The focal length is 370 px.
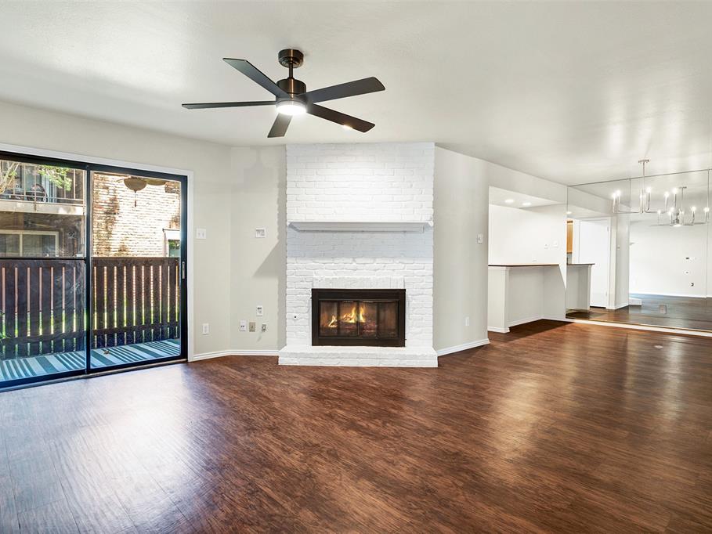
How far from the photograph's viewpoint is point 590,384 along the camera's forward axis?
358 centimetres

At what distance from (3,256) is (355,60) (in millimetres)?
3694

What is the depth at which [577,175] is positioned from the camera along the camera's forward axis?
6.10 metres

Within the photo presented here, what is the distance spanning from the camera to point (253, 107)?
11.2 ft

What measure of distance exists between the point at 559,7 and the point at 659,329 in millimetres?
6142

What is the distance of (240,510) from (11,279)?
344 cm

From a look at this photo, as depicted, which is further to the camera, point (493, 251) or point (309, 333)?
point (493, 251)

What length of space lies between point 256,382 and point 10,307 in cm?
245

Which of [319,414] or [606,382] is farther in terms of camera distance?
[606,382]

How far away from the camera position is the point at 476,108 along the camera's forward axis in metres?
3.38

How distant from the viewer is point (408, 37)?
7.55 feet

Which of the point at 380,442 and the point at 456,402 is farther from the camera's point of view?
the point at 456,402

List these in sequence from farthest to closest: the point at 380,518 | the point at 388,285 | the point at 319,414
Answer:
1. the point at 388,285
2. the point at 319,414
3. the point at 380,518

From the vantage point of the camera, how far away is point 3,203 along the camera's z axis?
361 cm

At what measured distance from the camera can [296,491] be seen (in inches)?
77.4

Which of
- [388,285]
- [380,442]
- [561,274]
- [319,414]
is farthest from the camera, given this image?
[561,274]

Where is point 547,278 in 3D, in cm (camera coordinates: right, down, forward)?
(377, 22, 727)

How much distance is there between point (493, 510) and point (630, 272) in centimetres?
758

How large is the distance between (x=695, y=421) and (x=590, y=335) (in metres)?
3.23

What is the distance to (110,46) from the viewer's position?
245 cm

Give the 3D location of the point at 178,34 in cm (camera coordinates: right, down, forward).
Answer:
(-108, -142, 230)

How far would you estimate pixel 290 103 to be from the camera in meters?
2.39

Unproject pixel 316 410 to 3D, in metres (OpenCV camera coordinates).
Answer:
(-0.31, 1.15, 3.01)
